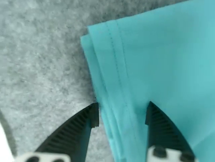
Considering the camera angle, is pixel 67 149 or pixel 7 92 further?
pixel 7 92

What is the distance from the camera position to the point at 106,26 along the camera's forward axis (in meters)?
0.102

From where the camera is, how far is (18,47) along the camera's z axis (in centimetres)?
10.9

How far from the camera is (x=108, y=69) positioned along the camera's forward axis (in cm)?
10.7

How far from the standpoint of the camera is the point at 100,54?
0.104 metres

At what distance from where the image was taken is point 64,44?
10.9cm

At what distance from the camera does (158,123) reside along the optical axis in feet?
0.325

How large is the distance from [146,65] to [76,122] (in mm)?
62

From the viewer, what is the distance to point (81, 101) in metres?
0.124

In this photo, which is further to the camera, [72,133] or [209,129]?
[209,129]

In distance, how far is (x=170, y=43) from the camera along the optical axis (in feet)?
0.343

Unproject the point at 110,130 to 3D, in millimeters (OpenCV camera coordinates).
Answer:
(3, 42, 129)

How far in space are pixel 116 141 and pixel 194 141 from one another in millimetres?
65

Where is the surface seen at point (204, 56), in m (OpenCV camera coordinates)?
(0.072, -0.018, 0.112)

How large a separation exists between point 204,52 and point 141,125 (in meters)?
0.072

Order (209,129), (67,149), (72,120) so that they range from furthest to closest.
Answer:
(209,129) → (72,120) → (67,149)

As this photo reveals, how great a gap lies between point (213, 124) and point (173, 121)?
3.5 cm

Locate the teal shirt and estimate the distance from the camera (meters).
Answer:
(158, 60), 0.108 meters
